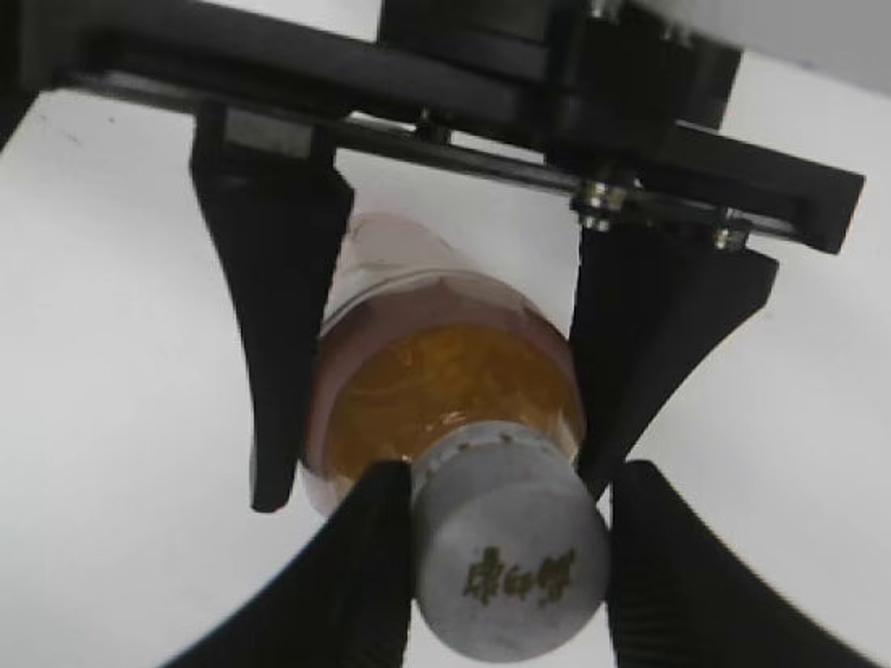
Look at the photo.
Query: Measured side to side, is the white cap near (511, 553) larger than 1 centimetre?
Result: yes
Query: Depth estimate for the bottle near (443, 376), please. [centimetres] No need to be exact. Just the number.
Result: 14
